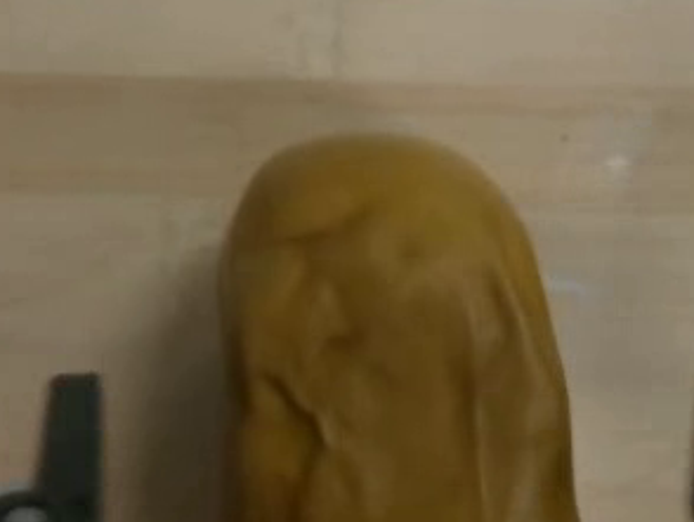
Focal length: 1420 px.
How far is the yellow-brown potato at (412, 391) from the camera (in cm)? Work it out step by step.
Actual size ≈ 4.7 cm
Edge pixels: (234, 395), (564, 388)
Size in pixels = √((564 - 234)² + (395 - 388)²) = 330 px
Distance = focal length · actual size / size in pixels = 1420 · 4.7 / 330 = 20.2 cm
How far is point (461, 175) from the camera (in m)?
0.217
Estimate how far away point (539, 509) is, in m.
0.197
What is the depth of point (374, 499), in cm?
19.5
